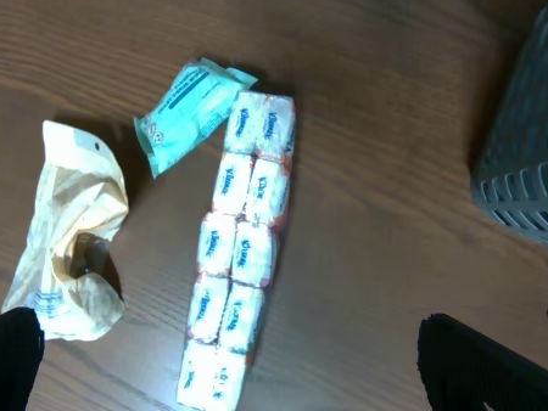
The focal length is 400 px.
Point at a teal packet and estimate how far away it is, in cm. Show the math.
Position in the image: (193, 111)
Edges: (147, 155), (228, 68)
Apparent size = √((228 − 147)² + (155 − 68)²) = 119 px
True size ≈ 11.4 cm
Depth = focal length × true size ÷ apparent size = 400 × 11.4 ÷ 119 = 38.3 cm
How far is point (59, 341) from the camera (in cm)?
40.9
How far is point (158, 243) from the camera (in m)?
0.407
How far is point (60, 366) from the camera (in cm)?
40.6
